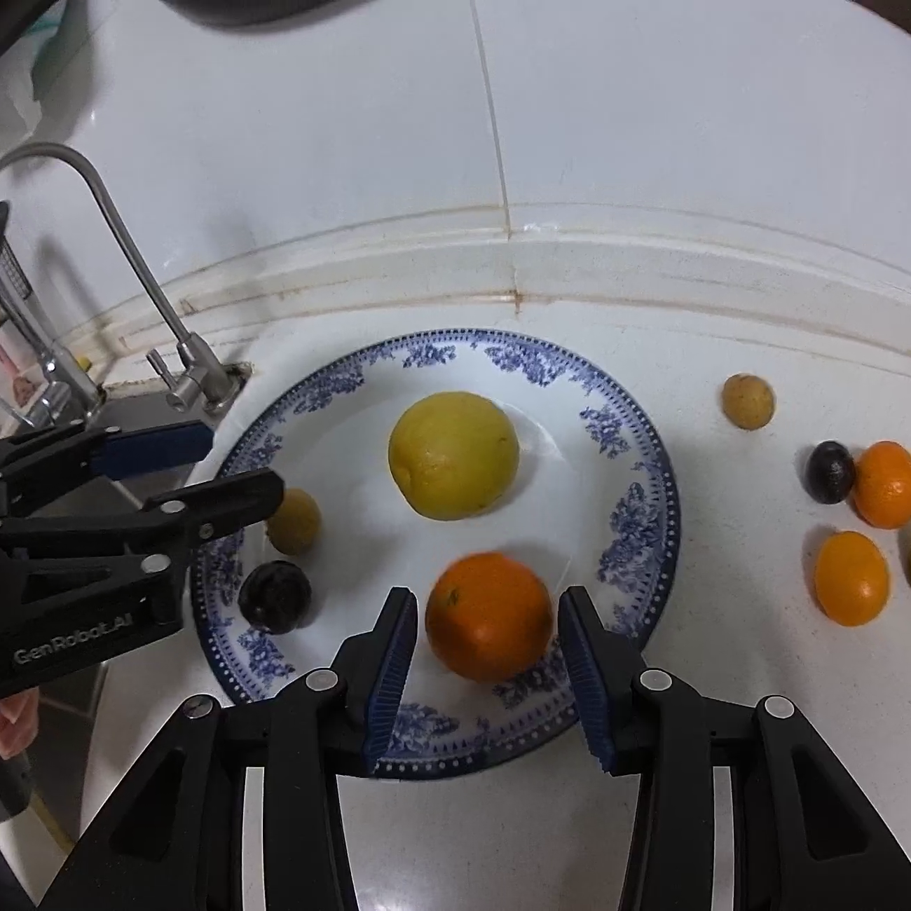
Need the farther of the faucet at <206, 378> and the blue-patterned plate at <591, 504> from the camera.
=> The faucet.
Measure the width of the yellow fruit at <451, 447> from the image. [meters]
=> 0.05 m.
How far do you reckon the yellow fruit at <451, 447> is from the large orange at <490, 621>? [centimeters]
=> 6 cm.
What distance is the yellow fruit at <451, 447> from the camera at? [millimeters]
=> 146 mm.
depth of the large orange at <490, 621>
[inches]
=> 4 in.
